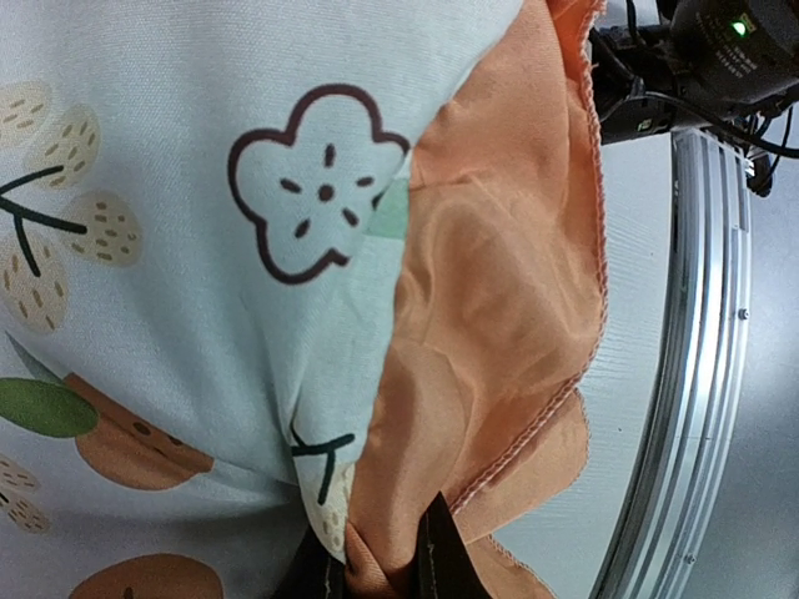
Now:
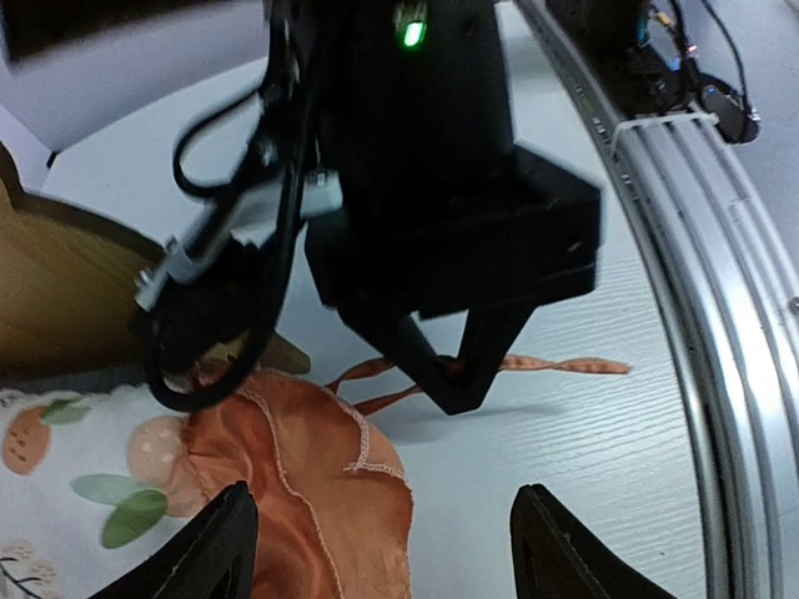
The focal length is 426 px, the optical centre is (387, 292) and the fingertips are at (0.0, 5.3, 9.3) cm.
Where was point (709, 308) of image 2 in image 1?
[698, 282]
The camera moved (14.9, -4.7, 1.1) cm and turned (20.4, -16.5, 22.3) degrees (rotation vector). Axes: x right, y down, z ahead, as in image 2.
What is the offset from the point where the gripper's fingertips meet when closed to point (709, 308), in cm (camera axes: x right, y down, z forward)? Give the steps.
Same point in image 1: (698, 282)
Lens distortion: too large to triangulate
Estimated depth ≈ 21.7 cm
Right of the camera ≈ 20.5 cm
Down from the camera ≈ 1.1 cm
Offset = (right, down, depth) - fingertips = (20.5, 1.1, 21.7) - (0.0, 5.3, 9.3) = (20.5, -4.2, 12.4) cm
Between the fingers? no
